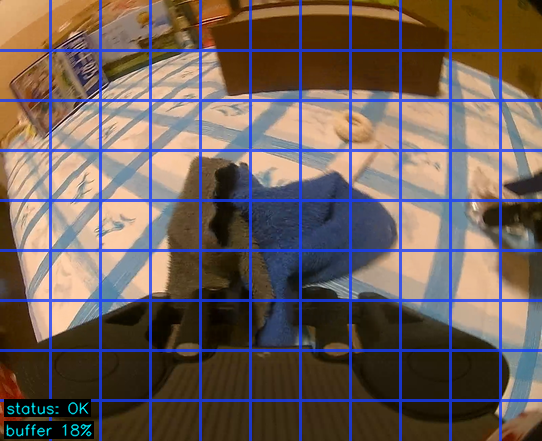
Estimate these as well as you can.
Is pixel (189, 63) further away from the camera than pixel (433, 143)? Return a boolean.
true
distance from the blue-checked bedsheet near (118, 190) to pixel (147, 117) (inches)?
6.7
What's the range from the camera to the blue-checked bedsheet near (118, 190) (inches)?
10.6
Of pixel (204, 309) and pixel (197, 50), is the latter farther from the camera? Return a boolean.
true
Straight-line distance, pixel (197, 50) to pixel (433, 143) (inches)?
26.8
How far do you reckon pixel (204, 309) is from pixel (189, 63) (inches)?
25.0
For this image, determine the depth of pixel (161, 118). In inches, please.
14.2
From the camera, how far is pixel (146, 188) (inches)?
10.3
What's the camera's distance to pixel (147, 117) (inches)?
14.7
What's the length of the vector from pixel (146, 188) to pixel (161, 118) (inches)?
6.4
